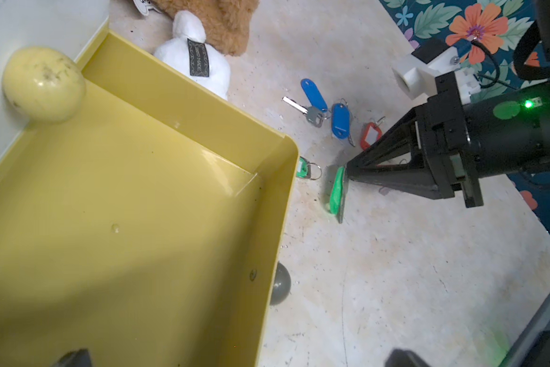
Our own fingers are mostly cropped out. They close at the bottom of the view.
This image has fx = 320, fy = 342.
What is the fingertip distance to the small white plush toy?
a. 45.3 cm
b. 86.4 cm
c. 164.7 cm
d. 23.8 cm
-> d.
